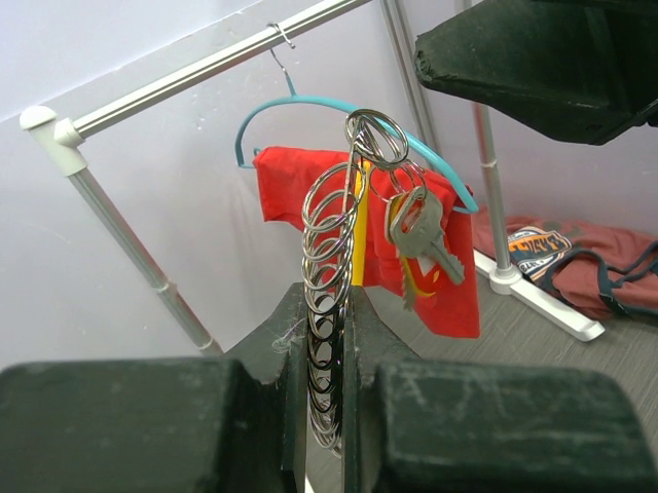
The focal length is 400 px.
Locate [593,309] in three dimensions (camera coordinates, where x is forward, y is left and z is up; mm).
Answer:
(601, -399, -92)

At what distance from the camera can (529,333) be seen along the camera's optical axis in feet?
2.10

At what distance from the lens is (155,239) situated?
25.19 inches

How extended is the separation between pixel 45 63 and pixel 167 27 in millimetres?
168

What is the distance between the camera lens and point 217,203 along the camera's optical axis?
0.69 meters

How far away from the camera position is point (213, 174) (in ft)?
2.19

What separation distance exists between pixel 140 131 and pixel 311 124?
300 millimetres

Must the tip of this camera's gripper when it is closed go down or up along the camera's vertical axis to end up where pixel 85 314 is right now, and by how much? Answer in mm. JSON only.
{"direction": "down", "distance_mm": 84}

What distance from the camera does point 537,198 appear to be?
82.3 cm

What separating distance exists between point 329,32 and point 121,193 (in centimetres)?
45.9

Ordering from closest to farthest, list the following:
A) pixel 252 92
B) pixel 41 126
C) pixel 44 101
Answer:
pixel 41 126
pixel 44 101
pixel 252 92

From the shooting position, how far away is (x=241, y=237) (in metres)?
0.73

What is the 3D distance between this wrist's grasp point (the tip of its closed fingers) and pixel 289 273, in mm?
664

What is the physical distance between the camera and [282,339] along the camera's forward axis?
0.305ft

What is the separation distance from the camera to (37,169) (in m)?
0.53

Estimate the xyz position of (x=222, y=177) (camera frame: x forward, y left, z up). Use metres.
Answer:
(0.680, 0.180, 0.120)

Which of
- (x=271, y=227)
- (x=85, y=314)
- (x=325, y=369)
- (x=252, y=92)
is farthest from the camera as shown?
(x=271, y=227)

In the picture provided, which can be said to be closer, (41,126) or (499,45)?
(499,45)

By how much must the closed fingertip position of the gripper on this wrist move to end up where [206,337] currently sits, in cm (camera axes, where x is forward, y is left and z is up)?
(36.6, 15.5, -9.7)

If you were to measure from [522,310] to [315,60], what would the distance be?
57.2cm

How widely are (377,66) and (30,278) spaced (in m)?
0.71

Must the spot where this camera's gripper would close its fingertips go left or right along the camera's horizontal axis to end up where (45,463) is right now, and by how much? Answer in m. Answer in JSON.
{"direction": "left", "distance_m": 0.019}

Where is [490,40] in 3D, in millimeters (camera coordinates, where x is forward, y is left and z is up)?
(120, -49, 63)

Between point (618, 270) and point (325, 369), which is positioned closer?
point (325, 369)

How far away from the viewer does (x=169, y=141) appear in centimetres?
61.6

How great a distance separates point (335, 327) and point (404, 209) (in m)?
0.06

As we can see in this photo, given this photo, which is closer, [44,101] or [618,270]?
[44,101]
